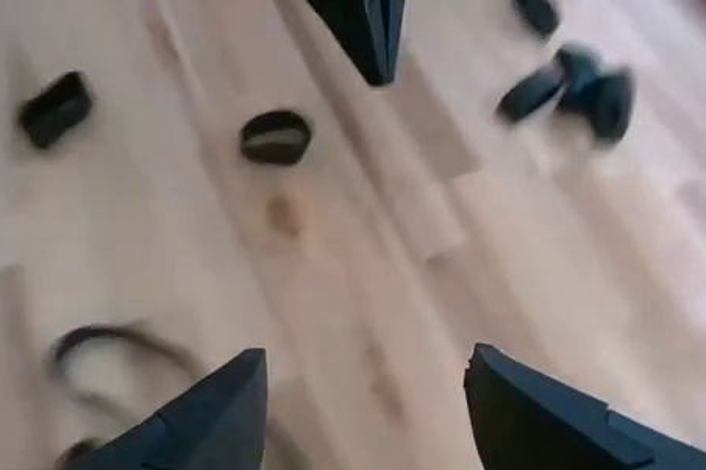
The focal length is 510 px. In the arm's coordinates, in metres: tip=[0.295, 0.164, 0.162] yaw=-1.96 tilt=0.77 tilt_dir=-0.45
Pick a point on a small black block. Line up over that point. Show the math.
Small black block: pixel (53, 111)
Spot straight below the gripper: (323, 449)
Offset right in the image ≈ -0.174 m
Offset up in the image ≈ 0.201 m
Image right, in the arm's axes = (cos(yaw), sin(yaw)) = (cos(-1.96), sin(-1.96)) = (-0.379, -0.925)
Image up, in the arm's axes = (-sin(yaw), cos(yaw)) = (0.925, -0.379)
Move = offset right * image right + offset up * image up = -0.174 * (-0.379, -0.925) + 0.201 * (0.925, -0.379) = (0.252, 0.085) m
Target = tip + move = (0.295, 0.164) + (0.252, 0.085) = (0.547, 0.249) m
Length of the move = sqrt(0.252^2 + 0.085^2) = 0.266 m
Lined up to begin with (within 0.02 m)? 0.266 >= 0.02, so no
